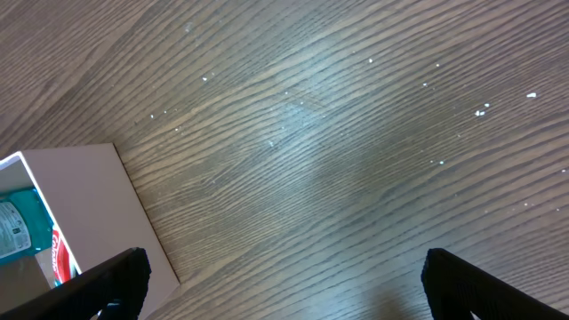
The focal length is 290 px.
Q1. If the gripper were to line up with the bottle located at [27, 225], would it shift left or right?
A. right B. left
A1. B

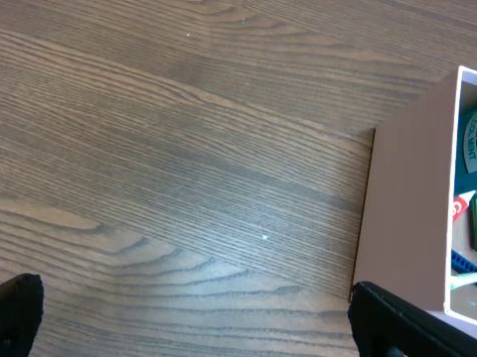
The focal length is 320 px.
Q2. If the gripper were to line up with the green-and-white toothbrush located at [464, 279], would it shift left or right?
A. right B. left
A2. A

